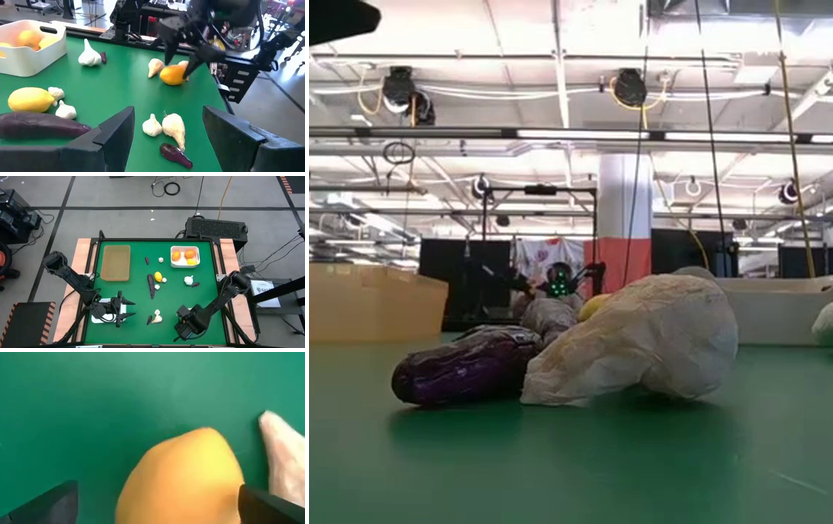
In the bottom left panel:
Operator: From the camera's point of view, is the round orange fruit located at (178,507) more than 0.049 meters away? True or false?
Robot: true
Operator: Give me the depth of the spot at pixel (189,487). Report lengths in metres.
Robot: about 0.108 meters
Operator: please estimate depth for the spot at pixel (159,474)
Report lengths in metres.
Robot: about 0.110 meters
